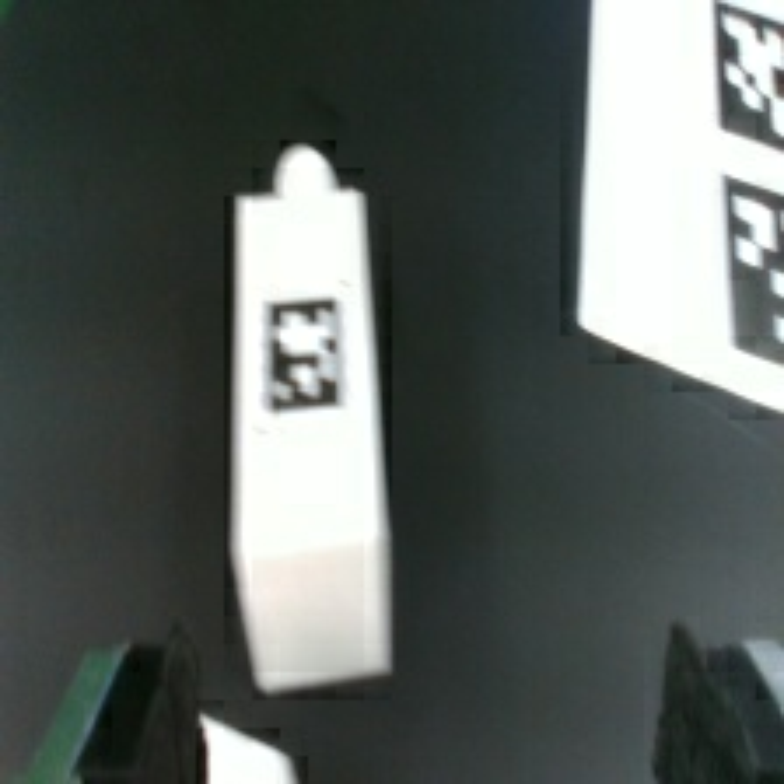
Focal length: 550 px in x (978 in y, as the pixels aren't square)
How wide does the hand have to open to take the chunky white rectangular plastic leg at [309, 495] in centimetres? 3.7 centimetres
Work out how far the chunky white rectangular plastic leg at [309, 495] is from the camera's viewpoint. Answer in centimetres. 13.8 centimetres
